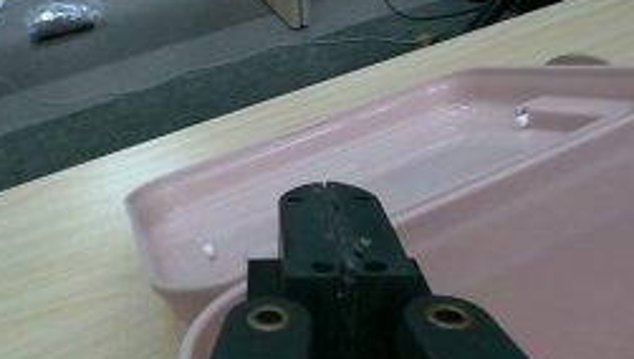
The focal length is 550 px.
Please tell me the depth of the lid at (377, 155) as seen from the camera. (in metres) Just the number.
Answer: 0.331
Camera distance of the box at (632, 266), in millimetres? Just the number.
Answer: 200
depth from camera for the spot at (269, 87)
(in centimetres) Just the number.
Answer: 150.1
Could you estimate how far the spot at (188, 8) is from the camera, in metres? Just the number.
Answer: 1.857
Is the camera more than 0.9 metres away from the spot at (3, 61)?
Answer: yep
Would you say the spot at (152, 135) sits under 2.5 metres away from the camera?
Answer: yep
